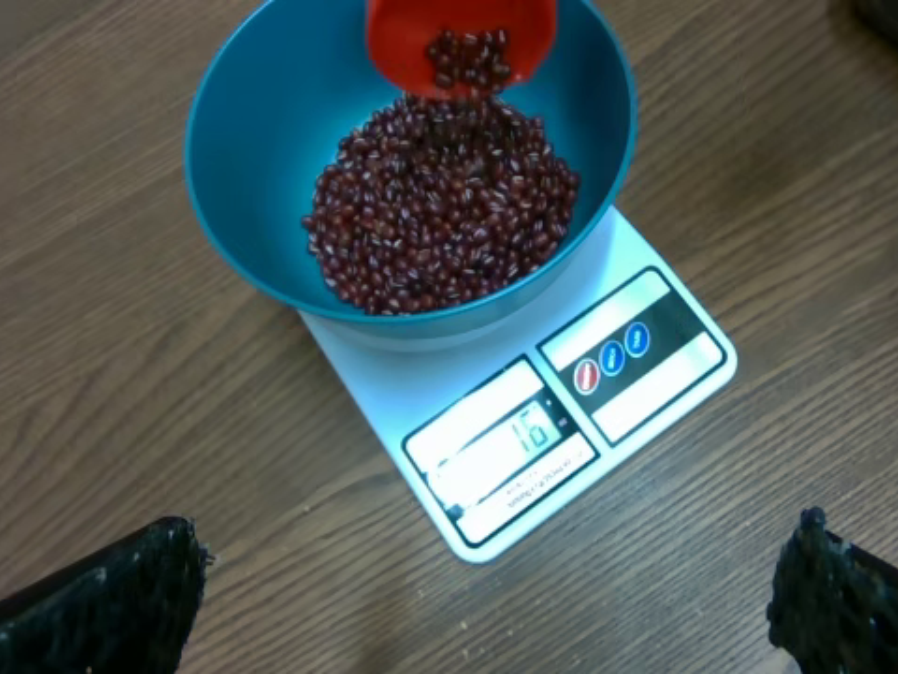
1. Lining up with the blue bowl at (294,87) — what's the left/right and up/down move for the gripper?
Left 89 mm, then up 54 mm.
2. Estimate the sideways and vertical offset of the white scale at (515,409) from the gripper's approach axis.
Right 8 mm, then down 72 mm.
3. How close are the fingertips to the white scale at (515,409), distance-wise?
170 mm.
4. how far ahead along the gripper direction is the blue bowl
218 mm.
